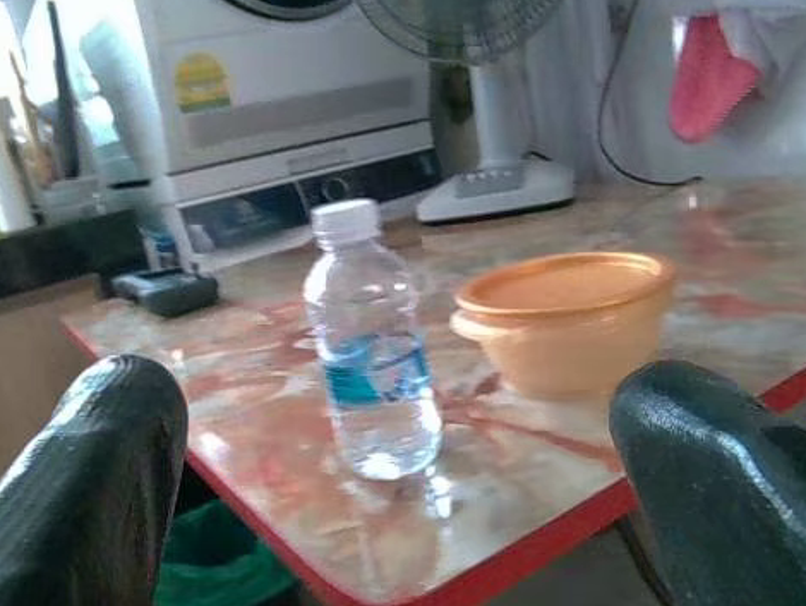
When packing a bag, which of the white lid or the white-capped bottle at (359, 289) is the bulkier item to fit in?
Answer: the white-capped bottle
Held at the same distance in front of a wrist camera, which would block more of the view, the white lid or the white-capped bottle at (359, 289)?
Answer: the white-capped bottle
